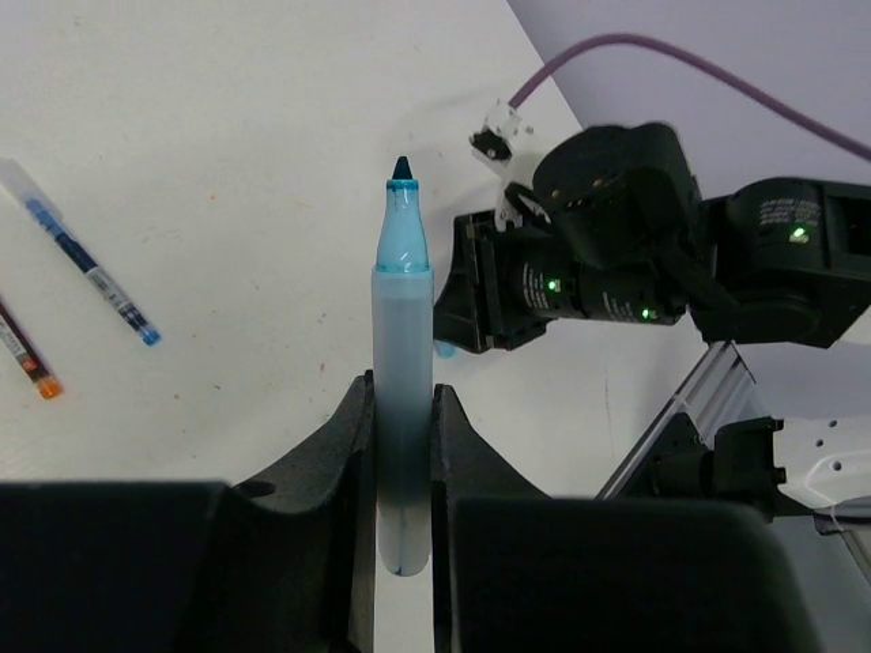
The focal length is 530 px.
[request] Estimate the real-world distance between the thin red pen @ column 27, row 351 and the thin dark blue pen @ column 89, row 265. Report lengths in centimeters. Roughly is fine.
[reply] Approximately 6 cm
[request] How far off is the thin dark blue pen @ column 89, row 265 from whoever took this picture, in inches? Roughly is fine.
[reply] Approximately 13 in
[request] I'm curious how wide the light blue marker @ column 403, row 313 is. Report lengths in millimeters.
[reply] Approximately 14 mm
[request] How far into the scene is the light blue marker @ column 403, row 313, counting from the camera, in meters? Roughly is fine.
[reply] Approximately 0.12 m
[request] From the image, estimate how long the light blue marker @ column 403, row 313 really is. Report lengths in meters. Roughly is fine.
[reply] Approximately 0.10 m
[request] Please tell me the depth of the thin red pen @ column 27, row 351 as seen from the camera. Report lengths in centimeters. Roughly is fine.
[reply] Approximately 30 cm
